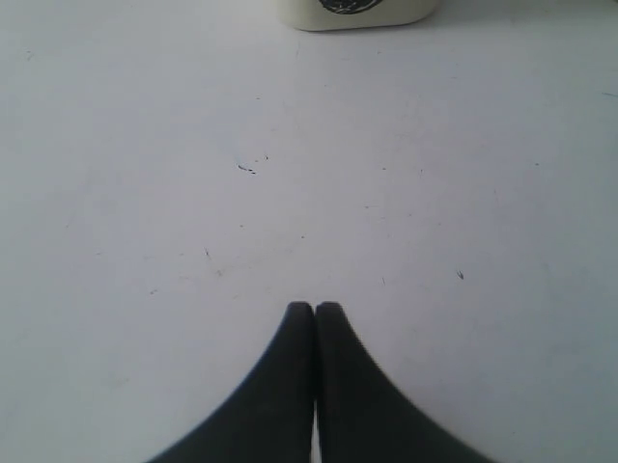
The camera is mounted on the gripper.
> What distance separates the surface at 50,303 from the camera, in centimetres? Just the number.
26.4
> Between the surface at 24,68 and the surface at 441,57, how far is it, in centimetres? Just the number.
35.2
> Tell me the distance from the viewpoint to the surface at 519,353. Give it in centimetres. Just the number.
23.6
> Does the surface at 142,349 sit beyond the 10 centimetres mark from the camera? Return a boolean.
true
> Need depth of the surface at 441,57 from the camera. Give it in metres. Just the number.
0.392
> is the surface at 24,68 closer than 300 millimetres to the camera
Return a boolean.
false
